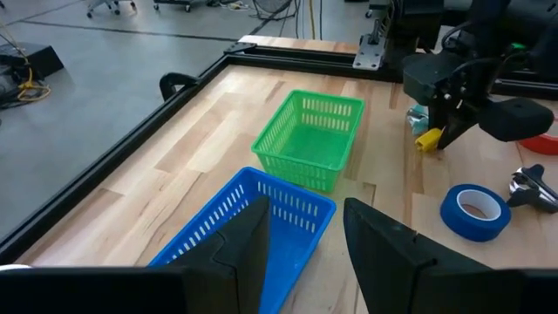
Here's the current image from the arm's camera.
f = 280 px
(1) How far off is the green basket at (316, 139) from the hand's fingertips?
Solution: 332 millimetres.
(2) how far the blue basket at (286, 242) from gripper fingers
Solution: 209 millimetres.
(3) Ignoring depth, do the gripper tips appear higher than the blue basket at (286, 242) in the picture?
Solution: Yes.
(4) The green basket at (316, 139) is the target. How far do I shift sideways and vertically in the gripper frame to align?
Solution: Right by 42 millimetres / down by 63 millimetres.
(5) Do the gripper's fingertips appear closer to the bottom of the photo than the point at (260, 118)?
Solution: Yes.
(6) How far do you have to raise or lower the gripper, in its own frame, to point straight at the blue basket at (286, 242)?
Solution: Down by 134 millimetres.
